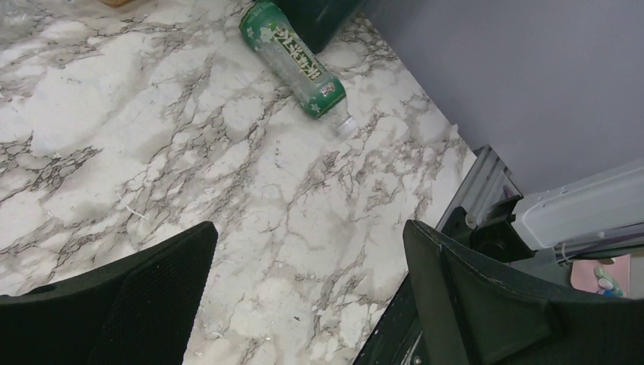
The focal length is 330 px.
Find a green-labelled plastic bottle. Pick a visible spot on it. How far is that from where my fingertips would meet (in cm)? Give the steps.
Where the fingertips would meet: at (309, 227), depth ≈ 14.9 cm
Green-labelled plastic bottle: at (271, 38), depth ≈ 45.0 cm
Ahead = object depth − fingertip depth = 45.0 − 14.9 = 30.1 cm
Right of the fingertips ≈ -6.6 cm
Down from the fingertips ≈ -22.1 cm
Total distance = √(ahead² + right² + down²) = √(30.1² + (-6.6)² + (-22.1)²) = 37.9 cm
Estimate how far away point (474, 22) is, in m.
0.609
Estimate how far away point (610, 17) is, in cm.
50.0
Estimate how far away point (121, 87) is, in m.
0.377
